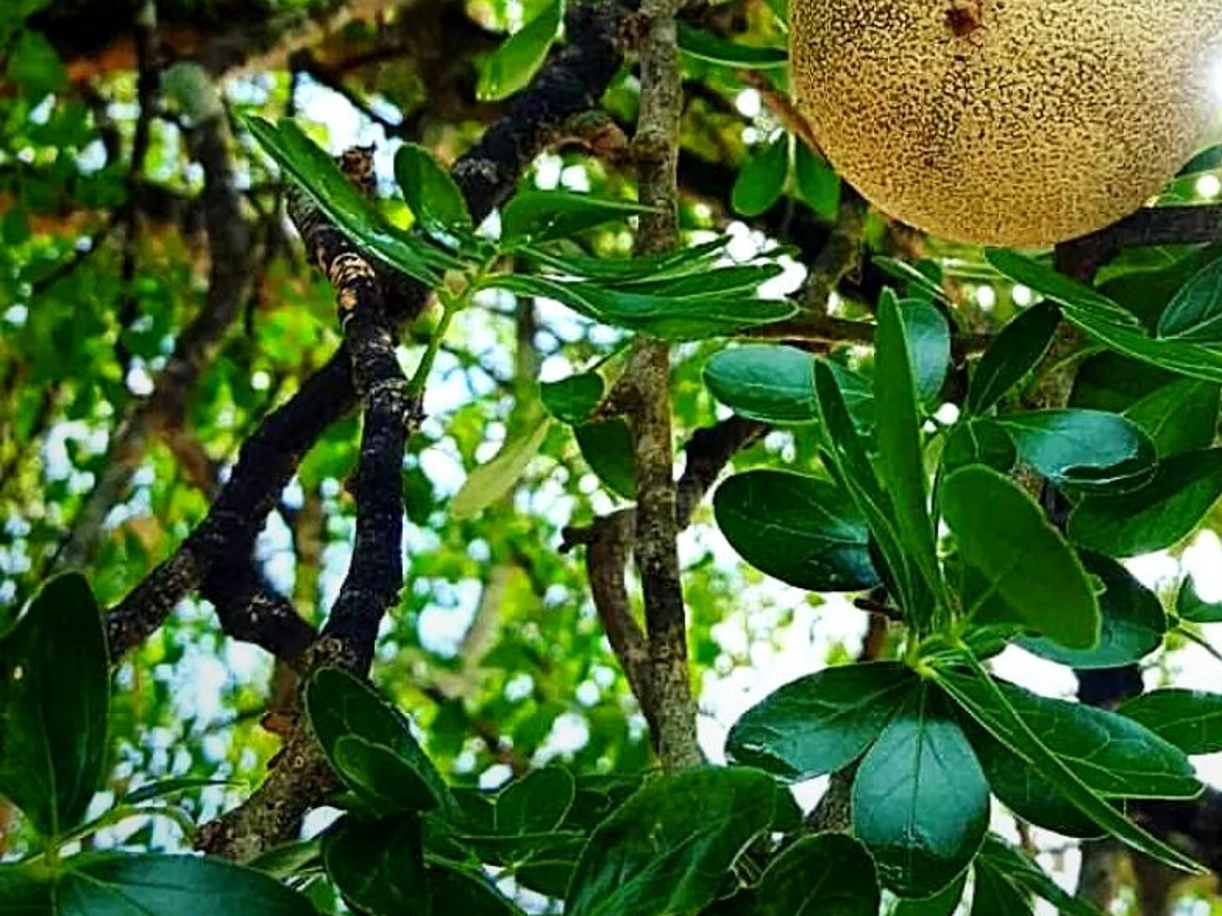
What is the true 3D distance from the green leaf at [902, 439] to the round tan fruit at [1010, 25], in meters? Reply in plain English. About 0.141 m apart.
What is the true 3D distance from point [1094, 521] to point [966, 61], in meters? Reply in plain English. About 0.089 m apart.
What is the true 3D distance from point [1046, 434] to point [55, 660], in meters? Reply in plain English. About 0.169 m apart.
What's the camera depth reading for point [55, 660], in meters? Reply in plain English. I'd estimate 0.458 m.
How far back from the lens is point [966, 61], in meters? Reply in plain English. Estimated at 0.609 m.
